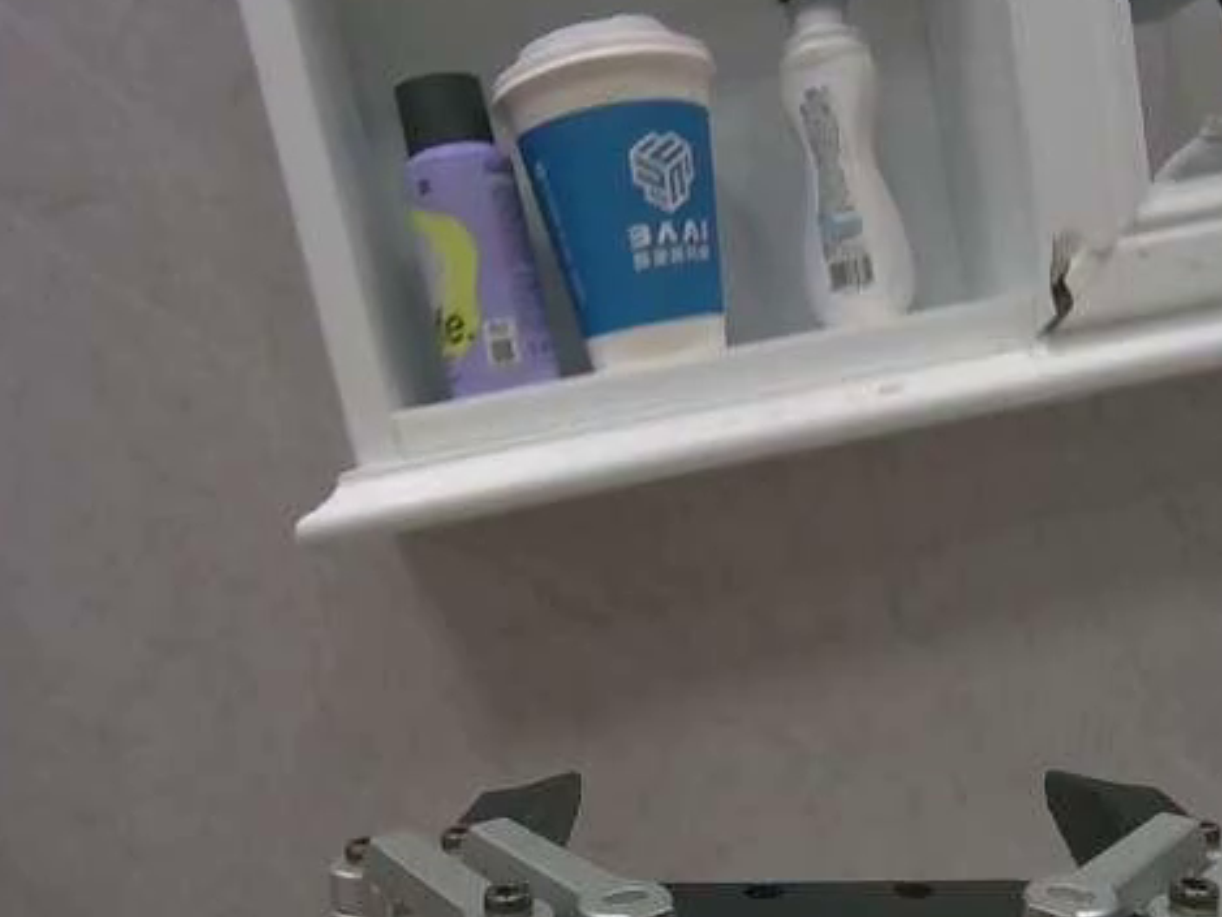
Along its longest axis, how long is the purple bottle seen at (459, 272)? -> 11.9 centimetres
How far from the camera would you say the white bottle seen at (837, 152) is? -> 42.9 centimetres
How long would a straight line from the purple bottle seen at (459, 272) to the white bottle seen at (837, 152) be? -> 16.3 centimetres
